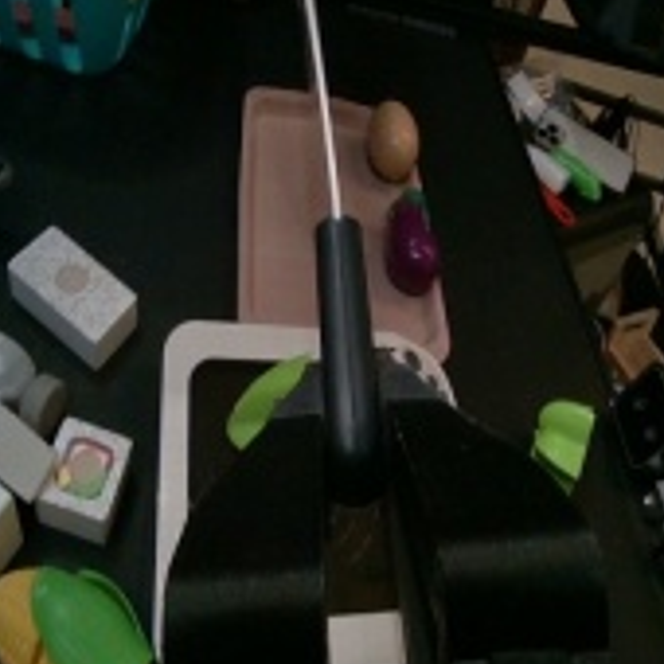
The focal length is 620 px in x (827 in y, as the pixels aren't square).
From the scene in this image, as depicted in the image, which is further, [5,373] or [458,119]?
[458,119]

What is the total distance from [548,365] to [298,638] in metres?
0.391

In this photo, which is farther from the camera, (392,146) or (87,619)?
(392,146)

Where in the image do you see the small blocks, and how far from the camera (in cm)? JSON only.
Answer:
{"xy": [72, 294], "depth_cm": 34.1}

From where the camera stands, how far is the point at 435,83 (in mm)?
566

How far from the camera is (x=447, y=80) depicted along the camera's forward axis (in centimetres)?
57.2

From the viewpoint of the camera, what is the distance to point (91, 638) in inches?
9.80

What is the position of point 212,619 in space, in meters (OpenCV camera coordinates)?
(-0.014, 0.025, 0.071)

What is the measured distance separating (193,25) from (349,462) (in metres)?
0.478

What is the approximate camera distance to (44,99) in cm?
43.8

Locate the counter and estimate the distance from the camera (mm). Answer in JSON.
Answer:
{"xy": [72, 162], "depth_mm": 416}

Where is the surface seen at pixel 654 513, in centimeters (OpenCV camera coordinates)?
(20.2, 8.5, 38.3)

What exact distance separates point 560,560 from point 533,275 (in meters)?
0.421

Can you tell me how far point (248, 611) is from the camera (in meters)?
0.071

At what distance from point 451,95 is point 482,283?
0.577ft

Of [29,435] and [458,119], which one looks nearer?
[29,435]

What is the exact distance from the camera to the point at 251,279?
0.399 meters

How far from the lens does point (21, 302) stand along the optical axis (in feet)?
1.136

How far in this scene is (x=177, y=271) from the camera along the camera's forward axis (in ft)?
1.290
